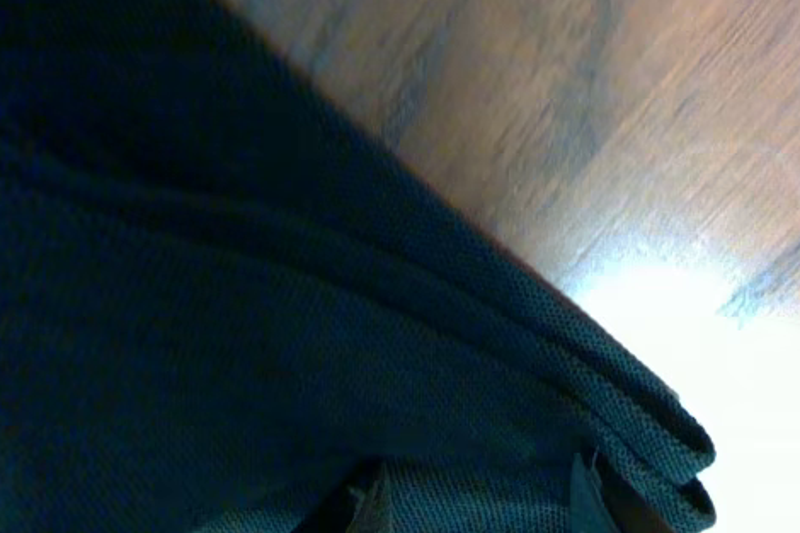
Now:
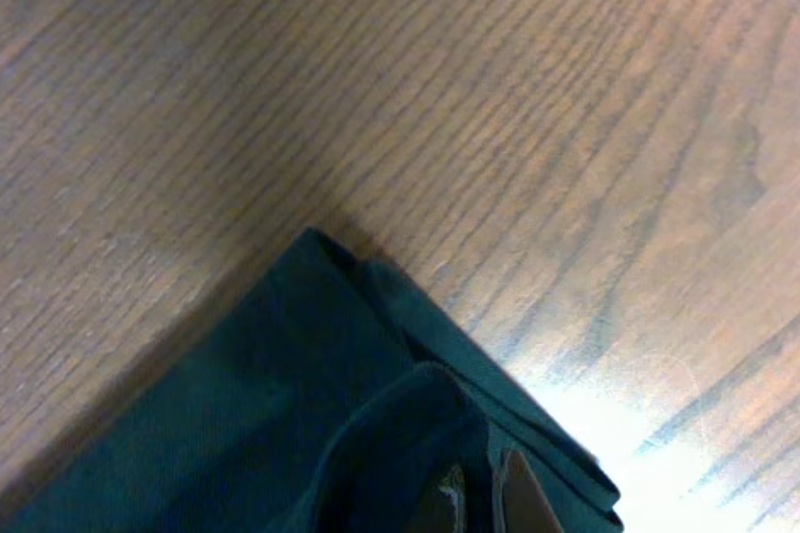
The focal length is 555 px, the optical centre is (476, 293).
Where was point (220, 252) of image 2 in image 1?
out of view
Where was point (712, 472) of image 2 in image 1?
out of view
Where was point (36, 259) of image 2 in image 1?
out of view
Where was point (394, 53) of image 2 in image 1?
out of view
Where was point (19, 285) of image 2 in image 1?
out of view
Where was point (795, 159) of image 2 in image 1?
out of view
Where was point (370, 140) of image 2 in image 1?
out of view
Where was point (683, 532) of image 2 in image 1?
[768, 480]
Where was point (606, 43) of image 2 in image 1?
out of view
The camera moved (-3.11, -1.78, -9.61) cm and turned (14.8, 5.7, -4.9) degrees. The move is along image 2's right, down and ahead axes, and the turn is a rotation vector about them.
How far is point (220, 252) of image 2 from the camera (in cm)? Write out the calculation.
Match in image 1: out of view, so can't triangulate
Estimated depth ≈ 16.1 cm
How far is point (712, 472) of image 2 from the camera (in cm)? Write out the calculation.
Match in image 1: out of view, so can't triangulate
Estimated depth ≈ 19.1 cm
